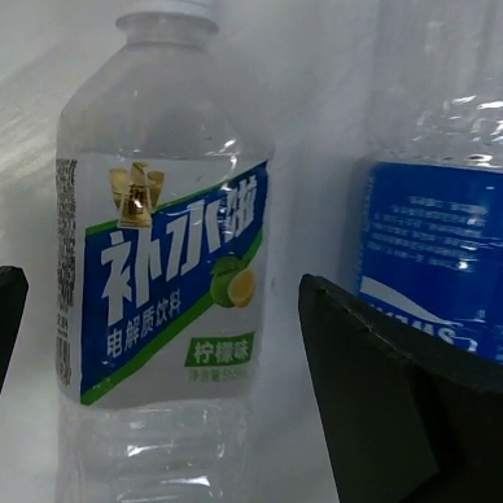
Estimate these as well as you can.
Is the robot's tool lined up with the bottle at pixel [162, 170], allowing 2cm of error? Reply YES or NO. NO
